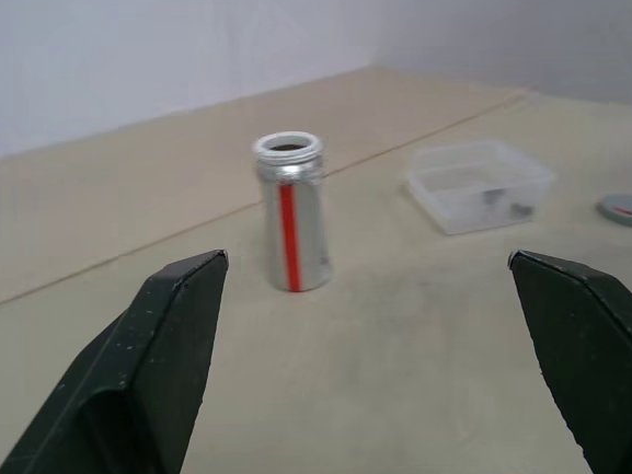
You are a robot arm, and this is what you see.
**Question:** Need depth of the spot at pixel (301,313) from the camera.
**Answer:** 275 millimetres

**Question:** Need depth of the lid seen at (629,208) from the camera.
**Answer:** 351 millimetres

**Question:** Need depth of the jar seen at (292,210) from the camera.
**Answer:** 271 millimetres

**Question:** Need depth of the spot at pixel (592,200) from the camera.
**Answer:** 376 millimetres

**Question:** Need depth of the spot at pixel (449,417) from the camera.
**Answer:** 207 millimetres

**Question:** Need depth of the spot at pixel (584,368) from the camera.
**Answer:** 73 millimetres

